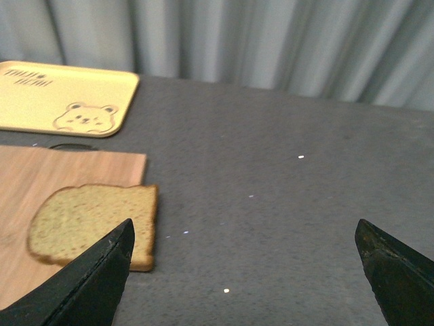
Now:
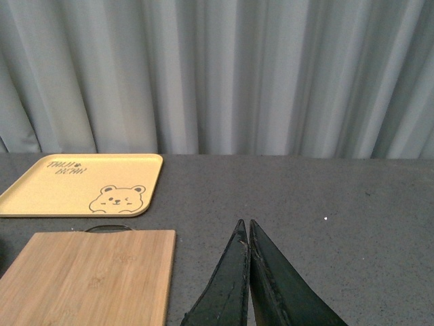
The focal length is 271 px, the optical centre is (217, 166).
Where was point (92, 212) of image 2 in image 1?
[57, 129]
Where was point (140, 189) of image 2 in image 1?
[111, 110]
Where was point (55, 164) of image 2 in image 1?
[15, 72]
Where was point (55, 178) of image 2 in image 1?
[14, 89]
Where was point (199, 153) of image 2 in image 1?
[180, 77]
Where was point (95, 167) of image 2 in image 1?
[62, 81]
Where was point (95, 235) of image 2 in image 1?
[60, 153]
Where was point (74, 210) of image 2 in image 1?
[37, 125]
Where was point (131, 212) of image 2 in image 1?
[100, 132]
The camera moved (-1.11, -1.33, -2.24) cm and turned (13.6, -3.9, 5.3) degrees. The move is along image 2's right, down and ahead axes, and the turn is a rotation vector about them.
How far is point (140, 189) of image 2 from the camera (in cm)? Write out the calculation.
Match in image 1: (111, 110)
Lens distortion: small
Without the rotation = (111, 110) rotated by (-13.6, 3.9, -5.3) degrees = (132, 184)
Disparity in x = 132 − 140 = -8 px, too small to triangulate
Depth by eye ≈ 58.0 cm
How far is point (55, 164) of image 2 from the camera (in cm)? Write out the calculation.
Match in image 1: (15, 72)
Lens distortion: small
Without the rotation = (15, 72) rotated by (-13.6, 3.9, -5.3) degrees = (46, 159)
Disparity in x = 46 − 55 = -9 px, too small to triangulate
Depth by eye ≈ 67.1 cm
